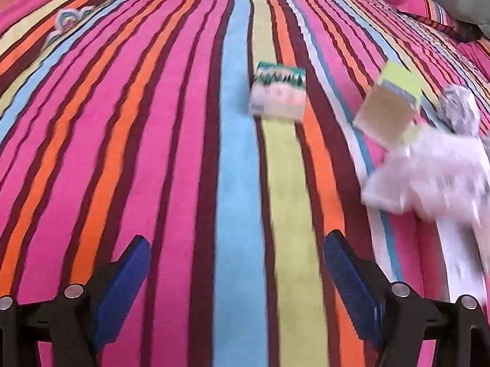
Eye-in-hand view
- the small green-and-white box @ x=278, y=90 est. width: 5.3 centimeters
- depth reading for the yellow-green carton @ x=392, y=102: 21.2 centimeters
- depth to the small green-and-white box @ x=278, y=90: 24.1 centimeters
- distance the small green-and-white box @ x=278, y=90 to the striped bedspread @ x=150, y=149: 12.8 centimeters
